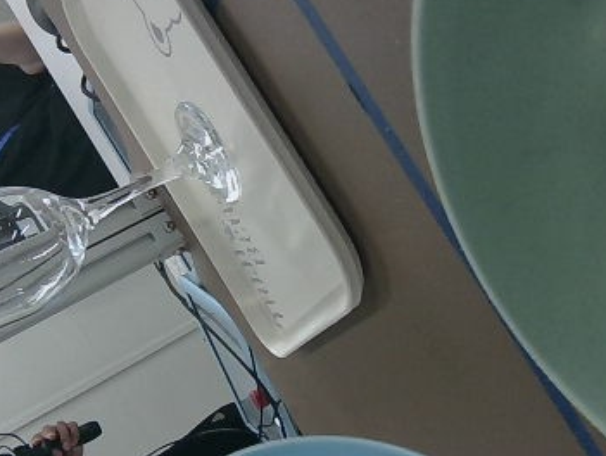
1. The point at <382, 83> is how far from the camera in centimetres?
The distance from the camera to the point at <382, 83> is 30.1 cm.
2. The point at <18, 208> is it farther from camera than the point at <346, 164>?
yes
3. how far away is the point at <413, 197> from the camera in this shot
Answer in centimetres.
The z-distance from the camera to the point at <413, 197> is 32.1 cm.
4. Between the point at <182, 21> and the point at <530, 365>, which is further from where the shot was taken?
As for the point at <530, 365> and the point at <182, 21>, the farther away is the point at <182, 21>.
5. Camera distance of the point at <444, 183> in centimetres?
The point at <444, 183> is at a depth of 18.6 cm.
